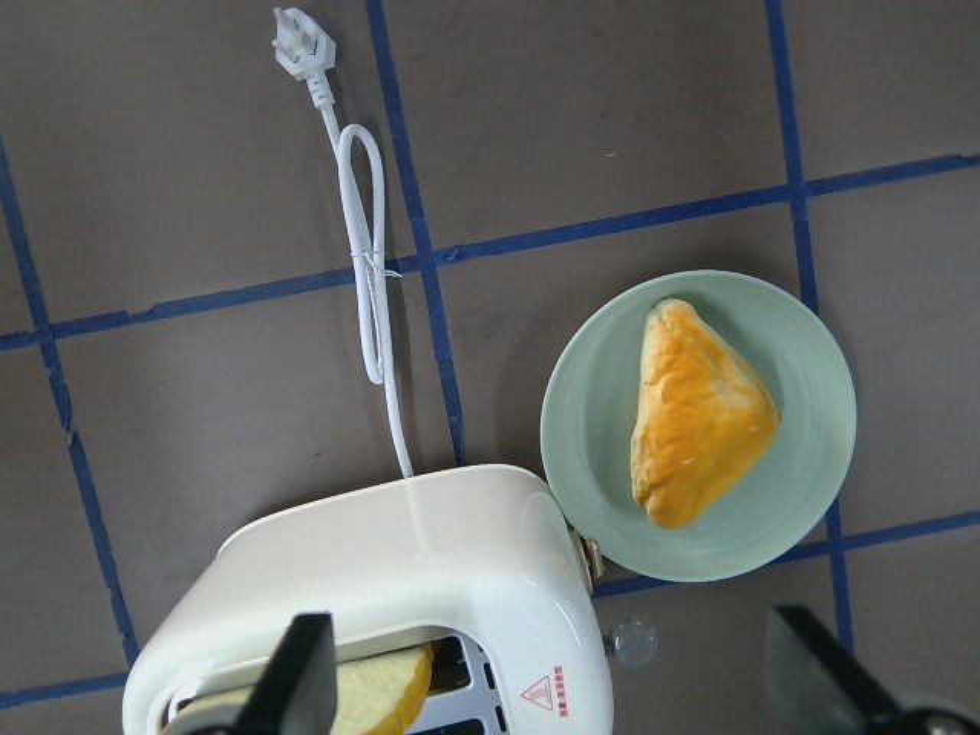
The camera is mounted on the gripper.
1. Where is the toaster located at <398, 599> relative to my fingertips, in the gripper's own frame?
0.055 m to the left, 0.058 m down, 0.150 m forward
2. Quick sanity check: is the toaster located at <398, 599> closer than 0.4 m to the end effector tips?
yes
